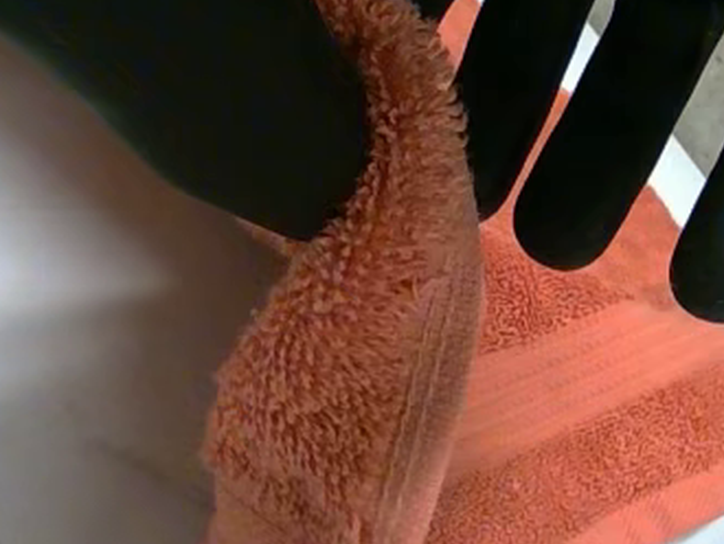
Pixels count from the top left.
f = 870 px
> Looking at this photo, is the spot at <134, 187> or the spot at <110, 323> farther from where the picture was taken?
spot at <134, 187>
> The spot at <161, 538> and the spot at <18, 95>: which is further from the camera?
spot at <18, 95>
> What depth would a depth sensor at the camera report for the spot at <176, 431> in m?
0.184
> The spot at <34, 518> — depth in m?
0.155
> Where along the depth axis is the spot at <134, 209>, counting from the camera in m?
0.215
